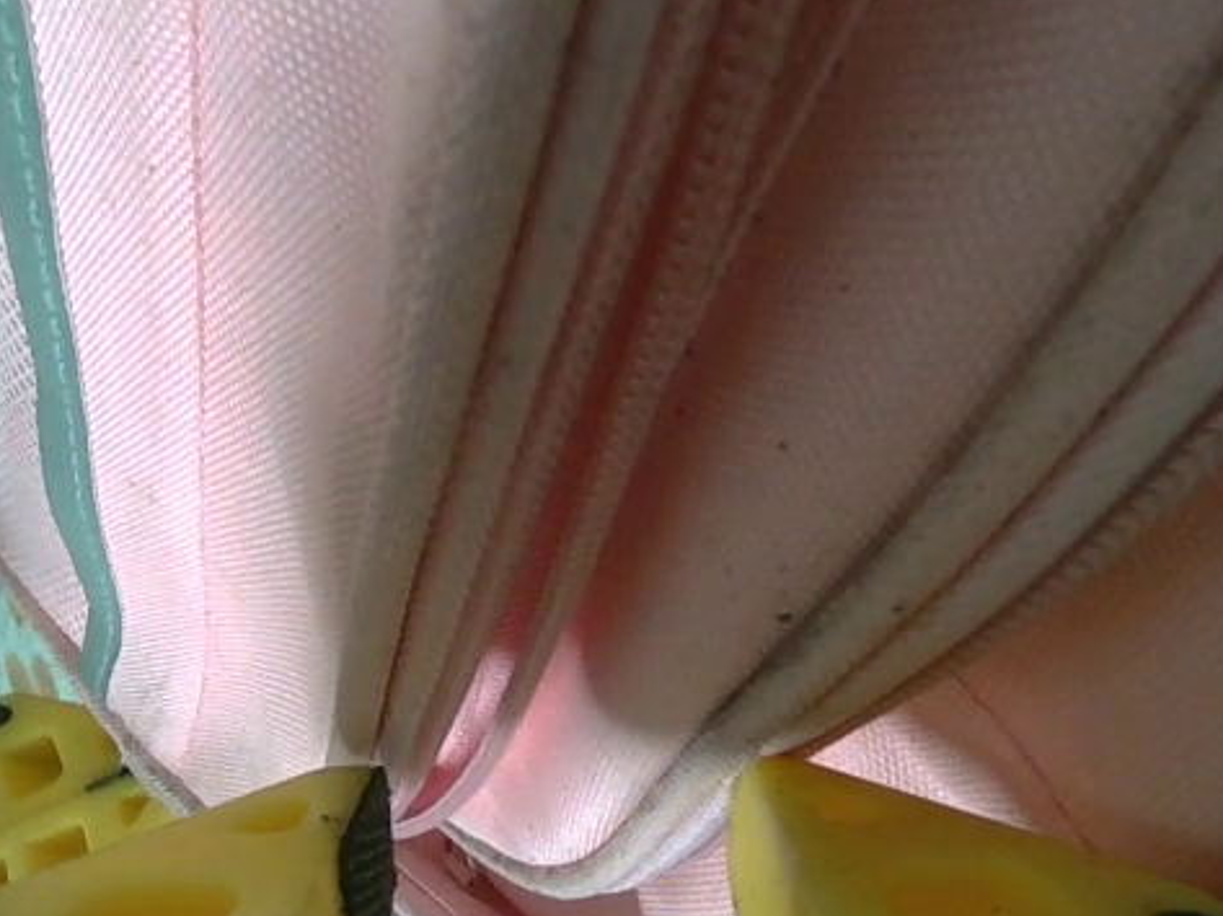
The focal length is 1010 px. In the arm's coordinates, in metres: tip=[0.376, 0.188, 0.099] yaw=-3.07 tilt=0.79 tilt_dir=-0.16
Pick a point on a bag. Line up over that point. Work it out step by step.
Bag: at (549, 309)
Where the gripper would land: (638, 753)
Gap right in the image ≈ 0.006 m (measured parallel to the ground, though from here the point appears left of the landing spot)
Gap up in the image ≈ 0.048 m
Image right, in the arm's axes = (cos(yaw), sin(yaw)) = (cos(-3.07), sin(-3.07)) = (-0.997, -0.072)
Image up, in the arm's axes = (-sin(yaw), cos(yaw)) = (0.072, -0.997)
Move = gap right × image right + gap up × image up = 0.006 × (-0.997, -0.072) + 0.048 × (0.072, -0.997) = (-0.003, -0.048) m
New position = tip + move = (0.376, 0.188) + (-0.003, -0.048) = (0.373, 0.140) m
Distance to move = √((-0.003)² + (-0.048)²) = 0.048 m
Lined up already (within 0.02 m)? 0.048 ≥ 0.02, so no
